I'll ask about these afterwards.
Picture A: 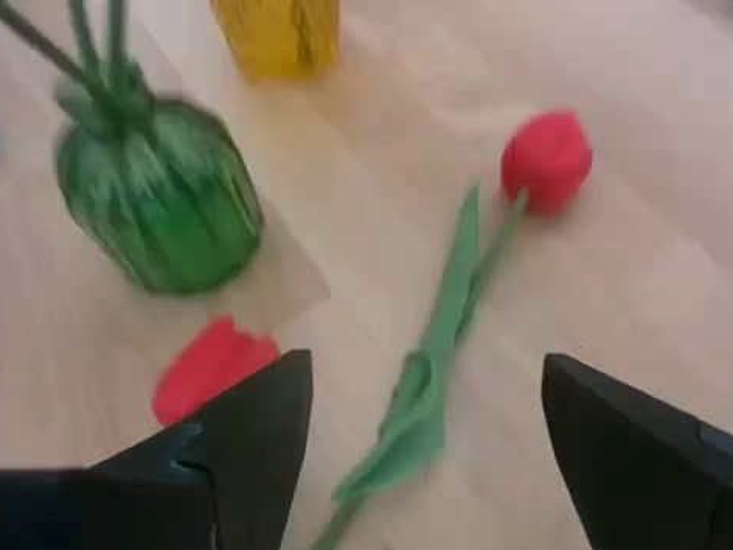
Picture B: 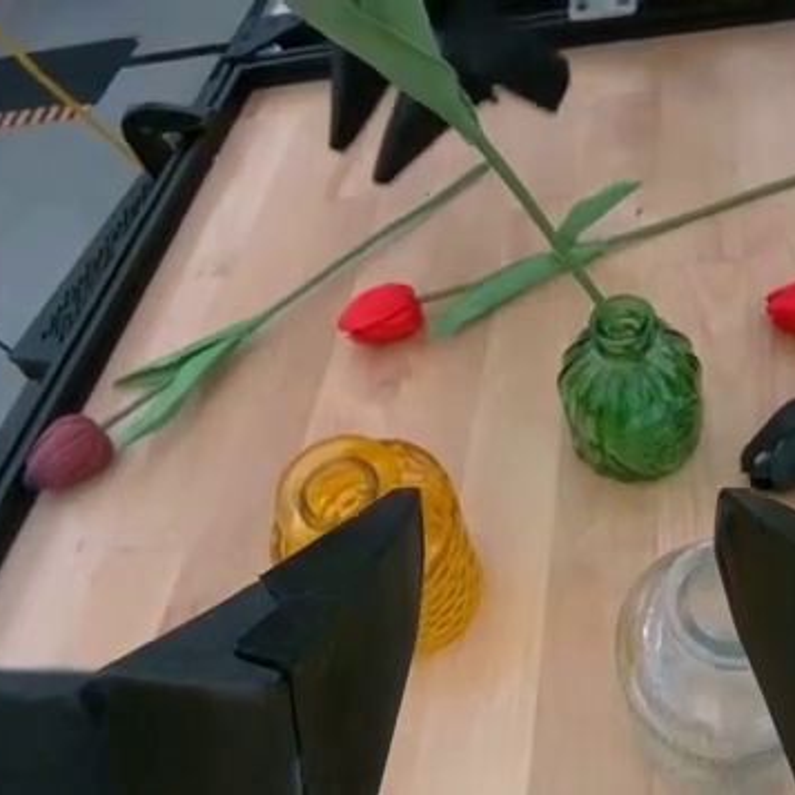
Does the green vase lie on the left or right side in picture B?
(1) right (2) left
(1) right
